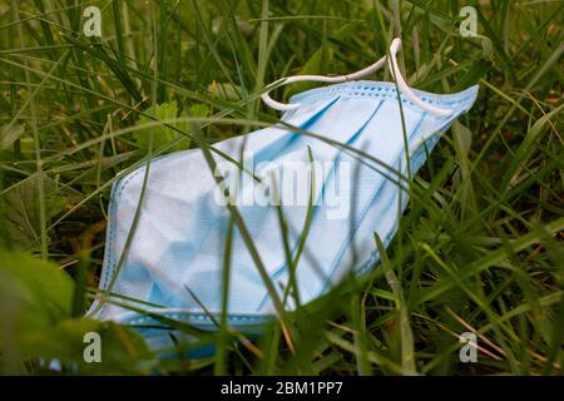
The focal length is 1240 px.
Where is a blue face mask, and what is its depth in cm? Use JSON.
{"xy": [286, 186], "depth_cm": 50.6}
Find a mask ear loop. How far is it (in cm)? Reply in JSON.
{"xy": [351, 78], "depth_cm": 56.9}
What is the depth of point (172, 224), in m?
0.502
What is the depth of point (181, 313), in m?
0.444
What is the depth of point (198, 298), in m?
0.472
